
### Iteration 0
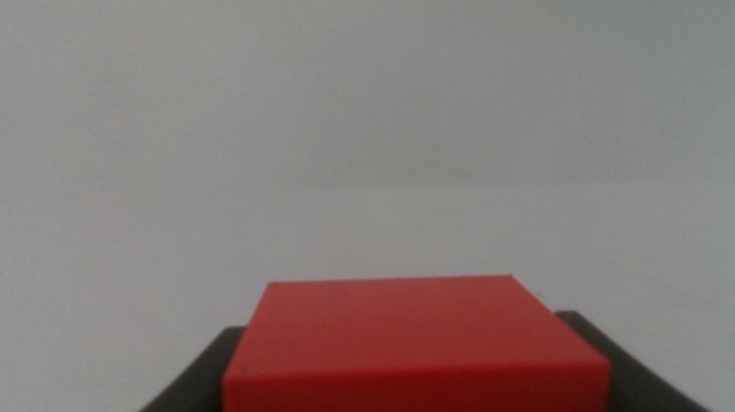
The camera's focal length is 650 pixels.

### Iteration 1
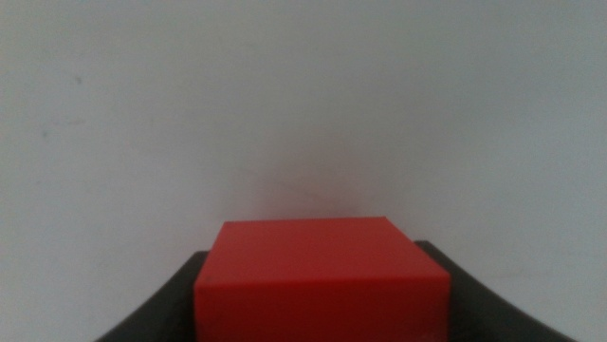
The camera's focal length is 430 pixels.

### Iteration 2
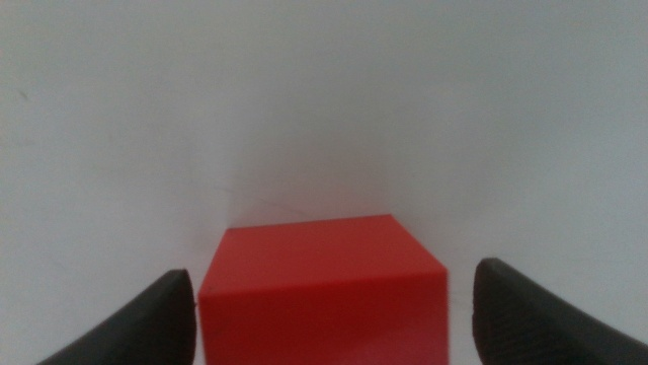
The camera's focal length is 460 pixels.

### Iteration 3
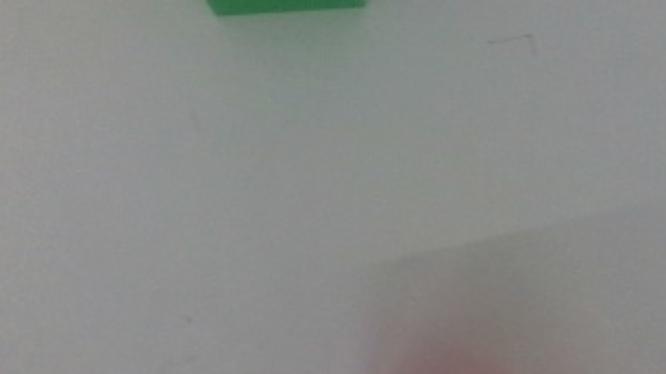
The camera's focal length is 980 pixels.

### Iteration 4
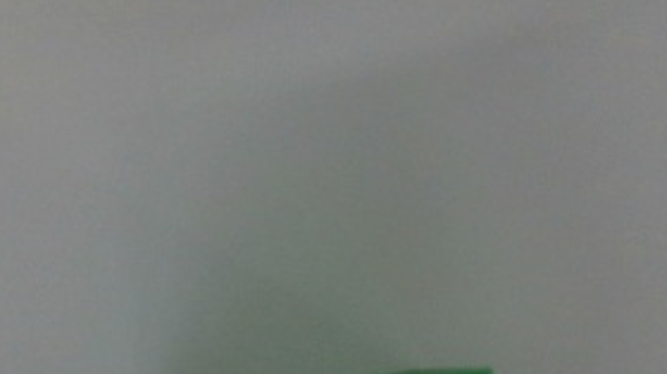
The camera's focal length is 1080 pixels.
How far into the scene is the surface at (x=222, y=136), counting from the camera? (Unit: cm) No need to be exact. Its depth is about 19 centimeters.
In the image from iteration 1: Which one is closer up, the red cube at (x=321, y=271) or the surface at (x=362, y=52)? Should be the red cube at (x=321, y=271).
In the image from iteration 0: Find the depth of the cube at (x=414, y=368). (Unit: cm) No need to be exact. It's roughly 9 centimeters from the lens.
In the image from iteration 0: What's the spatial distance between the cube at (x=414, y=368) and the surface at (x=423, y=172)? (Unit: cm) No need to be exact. approx 12 centimeters
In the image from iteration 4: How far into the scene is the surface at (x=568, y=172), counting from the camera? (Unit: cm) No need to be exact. That's 20 centimeters.
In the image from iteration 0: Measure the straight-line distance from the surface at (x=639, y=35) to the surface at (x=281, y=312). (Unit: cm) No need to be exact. About 16 centimeters.
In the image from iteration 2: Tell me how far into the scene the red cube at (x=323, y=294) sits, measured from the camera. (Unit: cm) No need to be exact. 10 centimeters.
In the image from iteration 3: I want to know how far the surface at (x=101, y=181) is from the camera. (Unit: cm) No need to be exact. The depth is 32 centimeters.
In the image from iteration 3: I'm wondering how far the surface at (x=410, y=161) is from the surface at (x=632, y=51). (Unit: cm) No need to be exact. Roughly 8 centimeters in a straight line.
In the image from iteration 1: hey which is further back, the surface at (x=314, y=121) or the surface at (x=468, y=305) The surface at (x=314, y=121) sits farther back.
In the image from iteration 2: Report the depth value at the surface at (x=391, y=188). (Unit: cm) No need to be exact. It's roughly 15 centimeters from the lens.
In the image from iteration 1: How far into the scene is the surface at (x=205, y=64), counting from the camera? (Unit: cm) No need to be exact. The surface at (x=205, y=64) sits about 14 centimeters away.
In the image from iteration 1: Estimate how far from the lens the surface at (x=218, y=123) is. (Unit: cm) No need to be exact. 14 centimeters, roughly.
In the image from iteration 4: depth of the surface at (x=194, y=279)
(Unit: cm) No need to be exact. Approximately 19 centimeters.
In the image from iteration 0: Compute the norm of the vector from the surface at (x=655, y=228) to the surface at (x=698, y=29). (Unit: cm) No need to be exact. approx 7 centimeters
